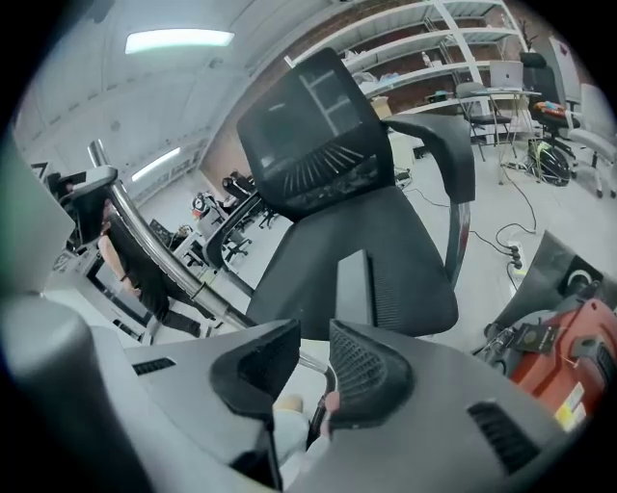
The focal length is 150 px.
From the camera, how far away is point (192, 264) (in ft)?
7.495

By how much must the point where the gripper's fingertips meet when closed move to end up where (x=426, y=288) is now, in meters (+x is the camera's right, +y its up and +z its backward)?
(0.183, -0.006, -0.081)

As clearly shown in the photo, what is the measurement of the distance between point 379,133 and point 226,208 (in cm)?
387.4

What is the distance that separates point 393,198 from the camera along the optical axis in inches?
14.72

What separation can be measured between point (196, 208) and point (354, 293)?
2696mm

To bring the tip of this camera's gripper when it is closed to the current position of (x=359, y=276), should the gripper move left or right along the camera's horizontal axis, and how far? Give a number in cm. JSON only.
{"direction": "right", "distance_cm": 9.3}

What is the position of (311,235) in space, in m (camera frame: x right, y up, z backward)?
(-0.001, 0.048, -0.476)

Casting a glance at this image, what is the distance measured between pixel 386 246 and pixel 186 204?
19.915 ft

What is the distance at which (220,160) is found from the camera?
363.2 cm

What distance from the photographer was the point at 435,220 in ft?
2.516

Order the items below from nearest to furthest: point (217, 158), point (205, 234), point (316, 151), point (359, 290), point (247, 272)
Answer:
point (359, 290) → point (316, 151) → point (247, 272) → point (205, 234) → point (217, 158)

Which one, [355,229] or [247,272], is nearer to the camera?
[355,229]

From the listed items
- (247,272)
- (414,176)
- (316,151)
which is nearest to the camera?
(316,151)

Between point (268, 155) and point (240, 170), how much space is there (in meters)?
4.215

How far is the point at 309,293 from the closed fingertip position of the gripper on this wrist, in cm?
21.1

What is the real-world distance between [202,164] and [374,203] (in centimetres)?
607.8

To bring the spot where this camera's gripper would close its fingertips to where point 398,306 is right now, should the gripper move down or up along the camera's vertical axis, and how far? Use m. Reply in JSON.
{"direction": "down", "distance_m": 0.034}

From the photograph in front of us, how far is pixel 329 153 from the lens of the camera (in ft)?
1.352

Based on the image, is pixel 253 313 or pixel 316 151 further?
pixel 316 151

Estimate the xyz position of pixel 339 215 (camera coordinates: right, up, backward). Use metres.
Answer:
(0.091, 0.115, -0.468)

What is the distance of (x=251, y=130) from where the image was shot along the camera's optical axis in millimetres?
462

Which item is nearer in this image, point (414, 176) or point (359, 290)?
point (359, 290)

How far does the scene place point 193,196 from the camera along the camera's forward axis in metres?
4.183

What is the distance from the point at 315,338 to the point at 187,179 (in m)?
6.405

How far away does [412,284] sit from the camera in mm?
206

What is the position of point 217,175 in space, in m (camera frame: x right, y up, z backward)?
(-3.217, 2.531, -4.141)

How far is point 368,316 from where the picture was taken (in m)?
0.202
